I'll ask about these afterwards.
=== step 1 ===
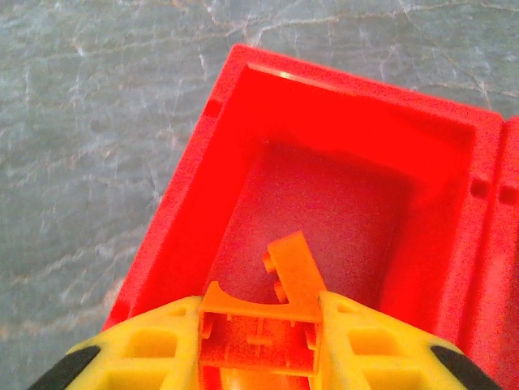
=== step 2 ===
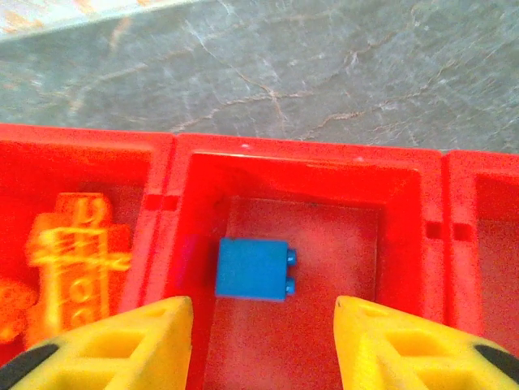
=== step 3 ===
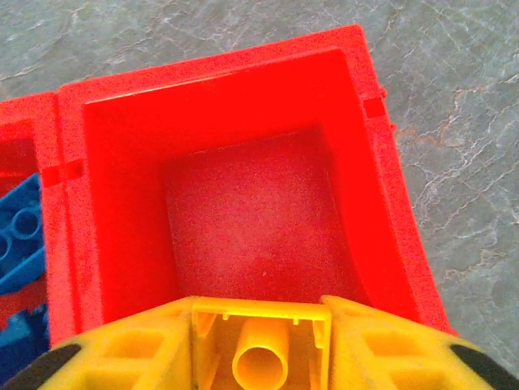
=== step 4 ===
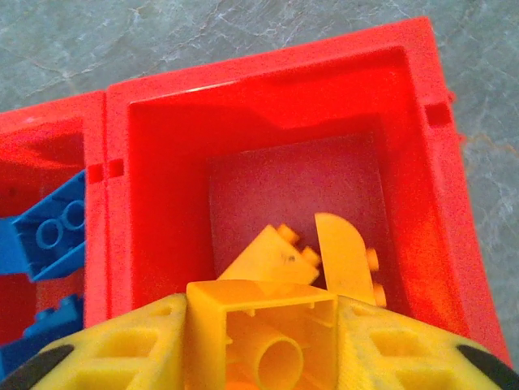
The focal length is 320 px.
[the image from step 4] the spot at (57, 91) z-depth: 23.0 centimetres
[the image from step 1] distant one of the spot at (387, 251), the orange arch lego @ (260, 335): the spot at (387, 251)
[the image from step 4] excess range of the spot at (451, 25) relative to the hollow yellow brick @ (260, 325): 9.9 centimetres
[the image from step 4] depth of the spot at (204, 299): 7.6 centimetres
